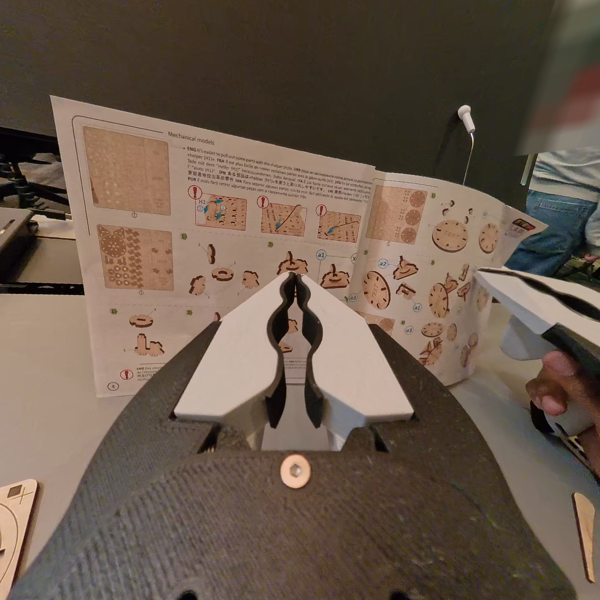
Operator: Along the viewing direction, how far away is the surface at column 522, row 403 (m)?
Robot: Close to 0.253 m.
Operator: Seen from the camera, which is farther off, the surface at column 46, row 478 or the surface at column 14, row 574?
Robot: The surface at column 46, row 478 sits farther back.
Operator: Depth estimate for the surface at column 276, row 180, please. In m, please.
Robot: Its depth is about 0.154 m.
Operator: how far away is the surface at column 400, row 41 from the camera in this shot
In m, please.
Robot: Looks like 0.188 m.
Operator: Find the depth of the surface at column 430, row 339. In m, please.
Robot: Maybe 0.217 m.
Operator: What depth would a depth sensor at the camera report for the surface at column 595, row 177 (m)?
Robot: Depth: 0.956 m.
